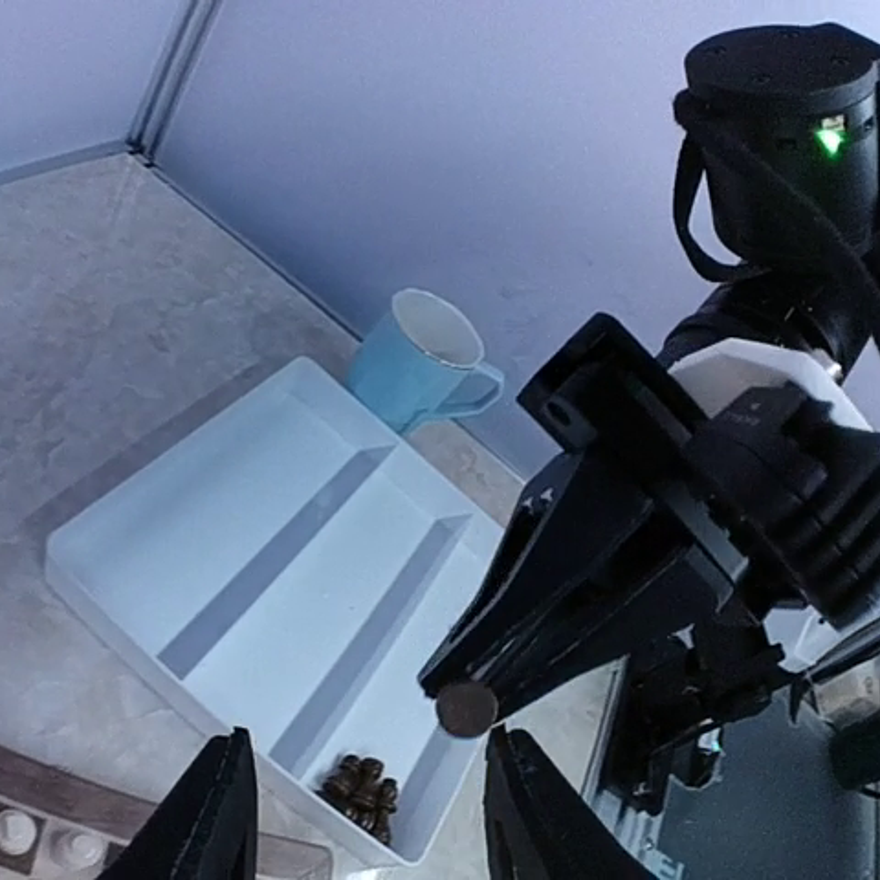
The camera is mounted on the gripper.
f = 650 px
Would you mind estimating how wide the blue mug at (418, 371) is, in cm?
Around 10.5 centimetres, I'd say.
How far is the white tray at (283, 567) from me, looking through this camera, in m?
Estimated at 0.417 metres.
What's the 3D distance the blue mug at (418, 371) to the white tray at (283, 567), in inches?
6.7 inches or so.
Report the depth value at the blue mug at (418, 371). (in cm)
Roughly 46.5 centimetres from the viewpoint.
